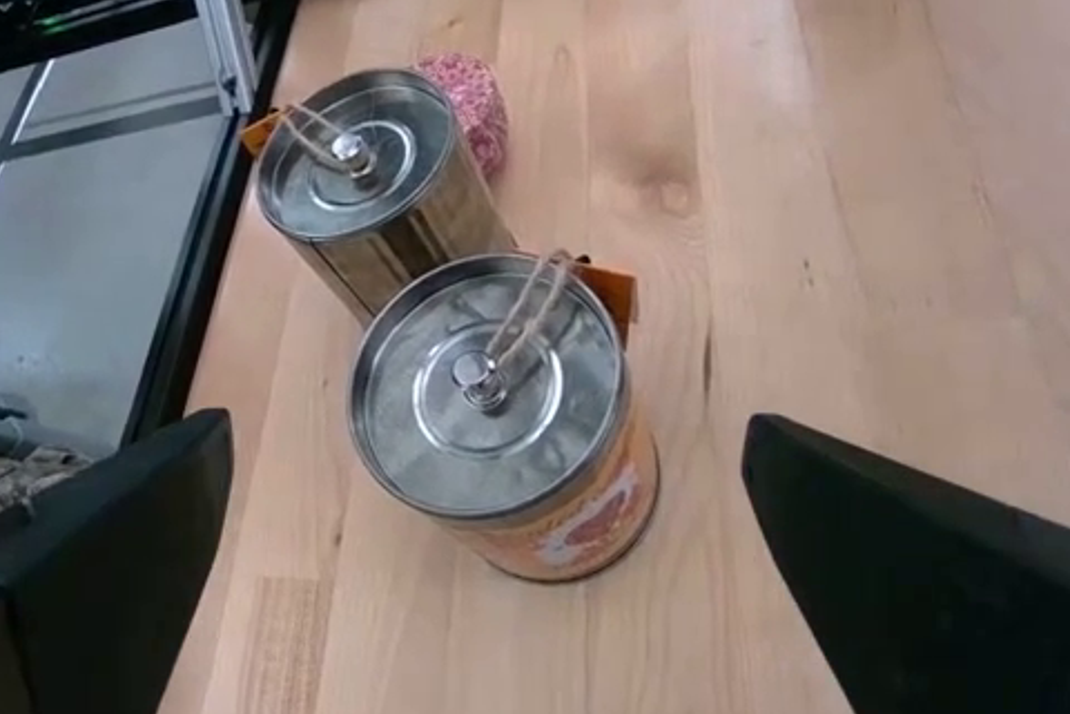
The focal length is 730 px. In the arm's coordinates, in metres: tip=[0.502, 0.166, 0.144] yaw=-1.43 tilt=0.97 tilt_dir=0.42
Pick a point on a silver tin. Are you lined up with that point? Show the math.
Silver tin: at (384, 213)
Where the gripper would land if lowered straight down: (640, 617)
Error right in the picture ≈ -0.053 m
Error up in the picture ≈ 0.113 m
Picture right, in the arm's axes = (cos(yaw), sin(yaw)) = (cos(-1.43), sin(-1.43)) = (0.140, -0.990)
Picture up, in the arm's axes = (-sin(yaw), cos(yaw)) = (0.990, 0.140)
Move = error right * picture right + error up * picture up = -0.053 * (0.140, -0.990) + 0.113 * (0.990, 0.140) = (0.104, 0.068) m
Goal = tip + move = (0.502, 0.166) + (0.104, 0.068) = (0.606, 0.234) m
Distance to move = sqrt(0.104^2 + 0.068^2) = 0.124 m
Lined up (within 0.02 m)? 0.124 >= 0.02, so no
